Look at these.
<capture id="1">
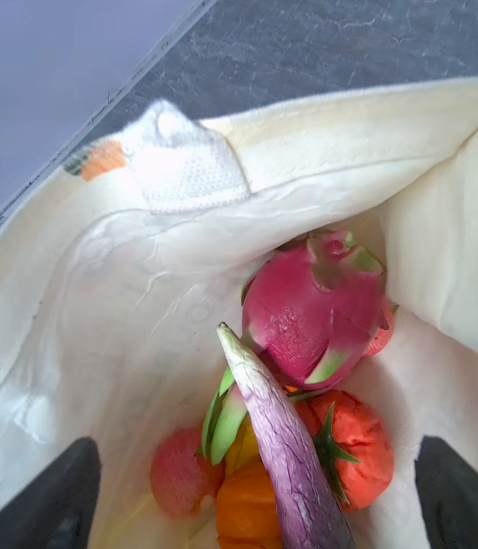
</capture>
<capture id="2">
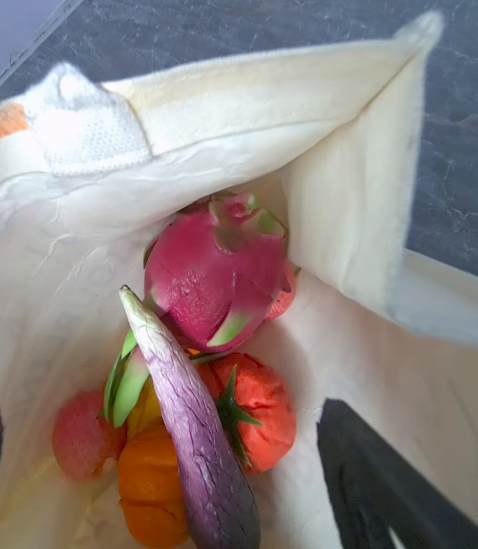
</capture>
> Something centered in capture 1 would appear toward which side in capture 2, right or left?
Left.
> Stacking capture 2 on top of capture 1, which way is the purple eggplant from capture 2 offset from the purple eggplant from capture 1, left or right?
Left.
